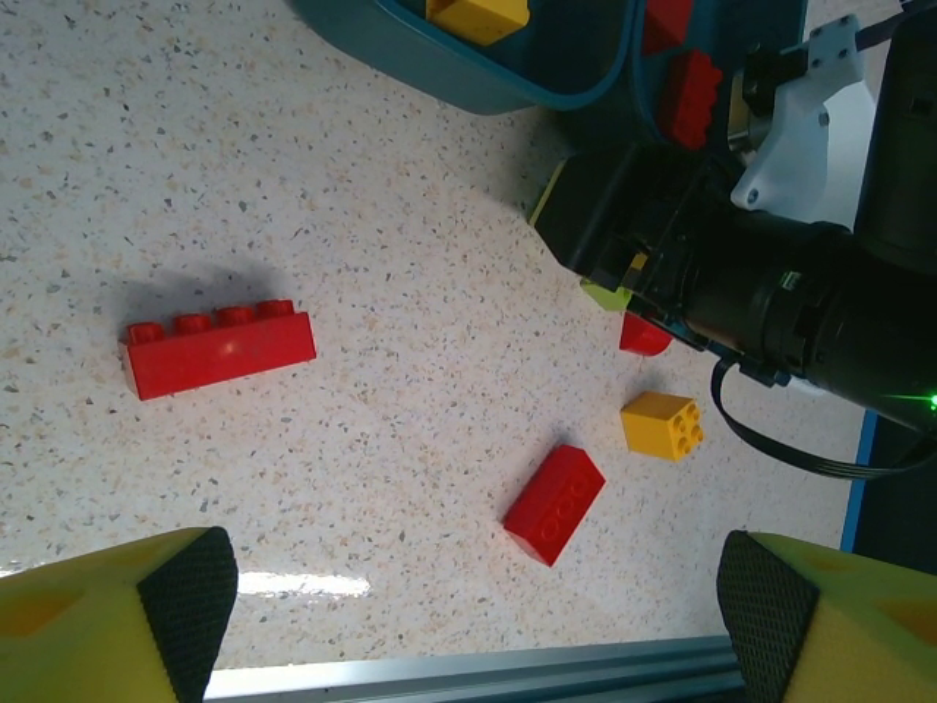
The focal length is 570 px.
Relative to the fingertips, the closer of the red plastic brick @ (542,520) and the orange-yellow plastic brick @ (662,423) is the red plastic brick.
In the gripper's forward direction, the gap from the tips to the yellow cube @ (479,22) measures 246 mm.
The up/down move of the end effector in its own frame that lines it up with the yellow cube @ (479,22) is 90 mm up.
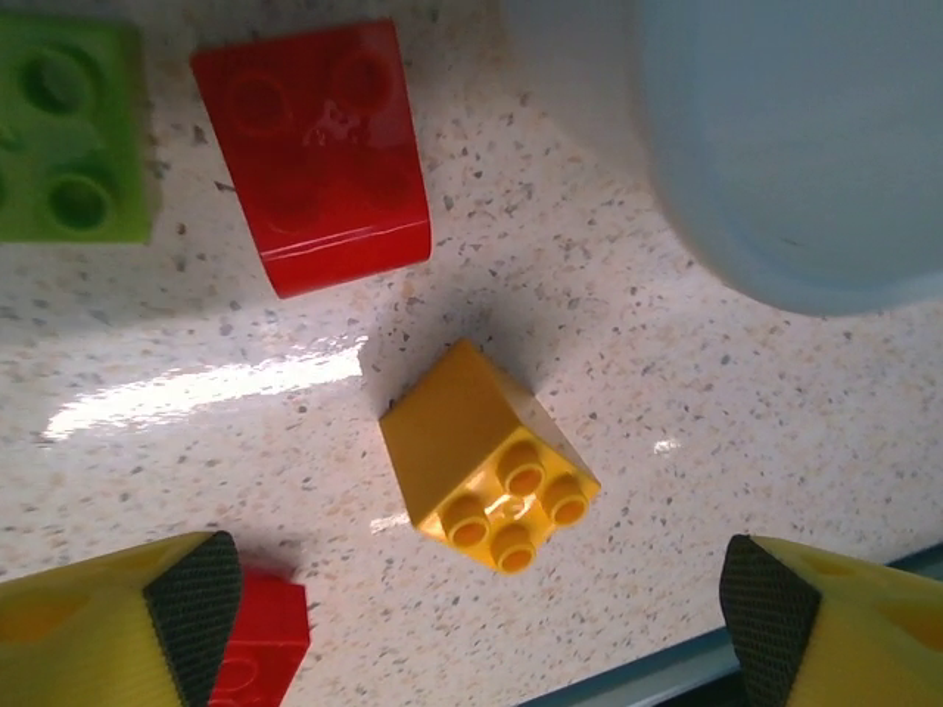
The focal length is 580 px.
Relative to the fingertips, the closer of the red lego @ (310,109) and the orange-yellow plastic brick @ (489,475) is the orange-yellow plastic brick.
